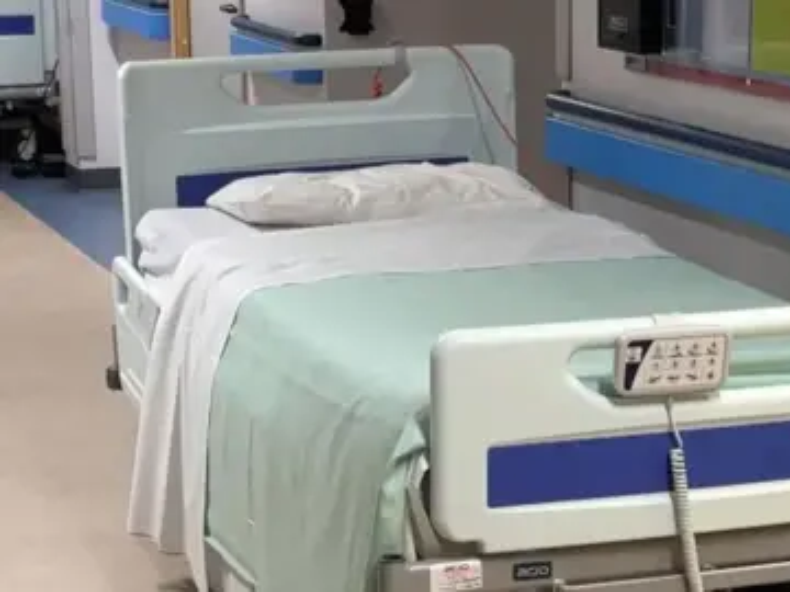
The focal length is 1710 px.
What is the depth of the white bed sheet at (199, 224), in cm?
337.3
